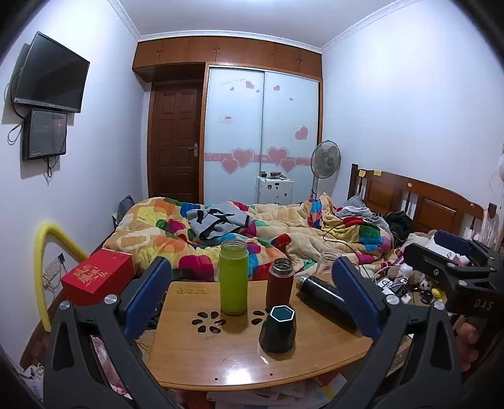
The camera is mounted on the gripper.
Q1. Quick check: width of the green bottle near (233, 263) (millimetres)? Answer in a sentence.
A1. The green bottle near (233, 263) is approximately 61 millimetres in width.

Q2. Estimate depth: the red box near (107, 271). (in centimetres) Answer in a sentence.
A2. Seen from the camera, the red box near (107, 271) lies at a depth of 46 centimetres.

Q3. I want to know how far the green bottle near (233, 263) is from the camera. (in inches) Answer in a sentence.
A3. The camera sees the green bottle near (233, 263) at a depth of 14 inches.

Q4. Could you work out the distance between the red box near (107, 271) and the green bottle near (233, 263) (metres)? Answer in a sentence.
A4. The actual distance between the red box near (107, 271) and the green bottle near (233, 263) is close to 0.44 metres.

